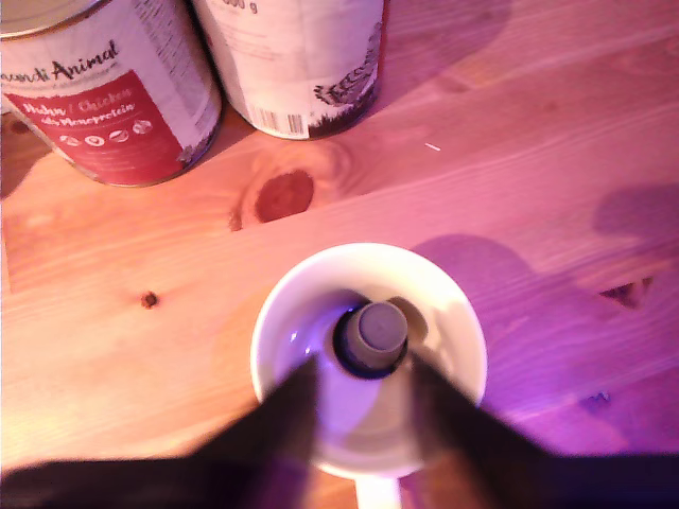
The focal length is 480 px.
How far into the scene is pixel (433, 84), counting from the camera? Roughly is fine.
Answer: 0.30 m
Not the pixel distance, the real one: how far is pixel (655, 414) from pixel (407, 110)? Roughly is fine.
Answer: 0.21 m
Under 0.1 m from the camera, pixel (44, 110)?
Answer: no
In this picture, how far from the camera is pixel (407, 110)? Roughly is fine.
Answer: 0.30 m
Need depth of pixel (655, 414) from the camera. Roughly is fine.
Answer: 0.24 m
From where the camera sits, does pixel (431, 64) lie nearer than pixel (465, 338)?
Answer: no
